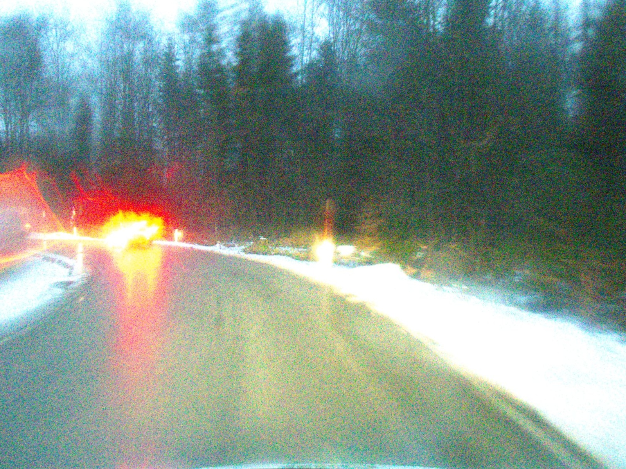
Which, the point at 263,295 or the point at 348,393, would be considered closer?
the point at 348,393

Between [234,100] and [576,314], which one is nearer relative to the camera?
[576,314]

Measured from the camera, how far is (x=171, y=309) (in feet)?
37.5

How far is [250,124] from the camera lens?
5440cm

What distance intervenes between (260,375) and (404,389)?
4.96 ft

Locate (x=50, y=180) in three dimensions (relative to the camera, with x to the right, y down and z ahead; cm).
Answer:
(-3306, -647, 7853)

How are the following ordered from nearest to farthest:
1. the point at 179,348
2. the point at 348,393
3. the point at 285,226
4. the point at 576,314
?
the point at 348,393 → the point at 179,348 → the point at 576,314 → the point at 285,226

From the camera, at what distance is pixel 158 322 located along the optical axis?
1006 centimetres

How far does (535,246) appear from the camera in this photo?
734 inches

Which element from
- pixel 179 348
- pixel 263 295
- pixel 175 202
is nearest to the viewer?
pixel 179 348

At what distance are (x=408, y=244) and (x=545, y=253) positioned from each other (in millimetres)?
9895

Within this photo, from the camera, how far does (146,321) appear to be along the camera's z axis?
10081 mm

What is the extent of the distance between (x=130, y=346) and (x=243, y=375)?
84.4 inches

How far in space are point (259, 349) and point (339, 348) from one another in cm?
101

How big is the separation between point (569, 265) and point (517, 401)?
13.7m

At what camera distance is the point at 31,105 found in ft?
226

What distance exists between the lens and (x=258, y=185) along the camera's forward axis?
226 feet

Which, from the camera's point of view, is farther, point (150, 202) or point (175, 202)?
point (150, 202)

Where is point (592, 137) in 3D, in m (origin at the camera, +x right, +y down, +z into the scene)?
(17.33, -5.73, 39.60)

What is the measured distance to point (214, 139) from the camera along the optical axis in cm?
4614

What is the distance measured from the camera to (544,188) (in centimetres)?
1927

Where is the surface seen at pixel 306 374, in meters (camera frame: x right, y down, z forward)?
(-0.07, 1.37, 6.52)

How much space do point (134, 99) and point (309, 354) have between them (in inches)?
2146
